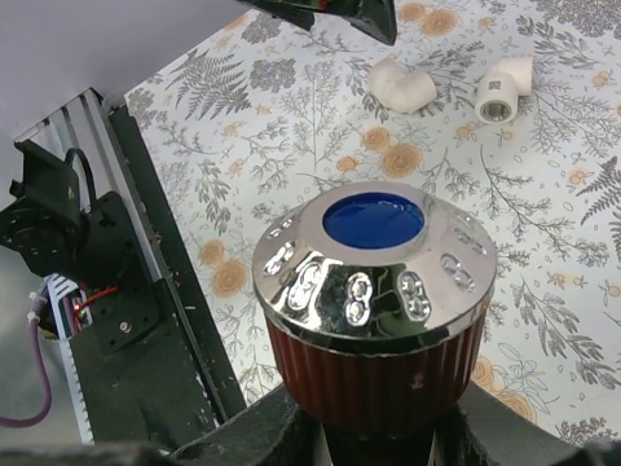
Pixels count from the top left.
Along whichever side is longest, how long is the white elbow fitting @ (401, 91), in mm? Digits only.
71
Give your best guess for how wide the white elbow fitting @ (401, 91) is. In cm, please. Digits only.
3.7
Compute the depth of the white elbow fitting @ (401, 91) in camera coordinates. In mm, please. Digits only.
483
